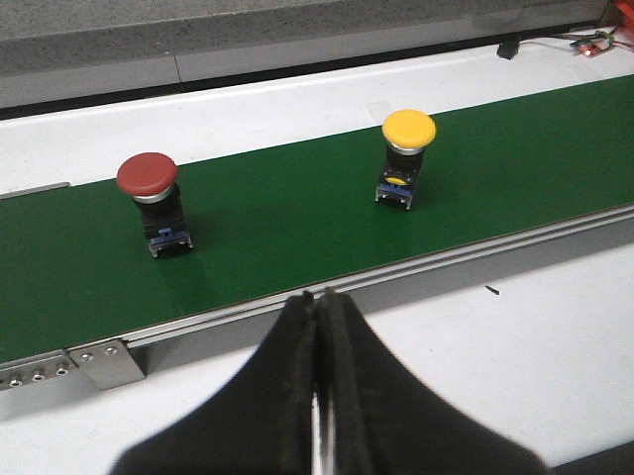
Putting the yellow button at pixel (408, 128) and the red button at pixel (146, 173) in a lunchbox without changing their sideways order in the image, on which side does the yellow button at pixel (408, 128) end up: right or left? Right
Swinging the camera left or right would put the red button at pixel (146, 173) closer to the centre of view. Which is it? Left
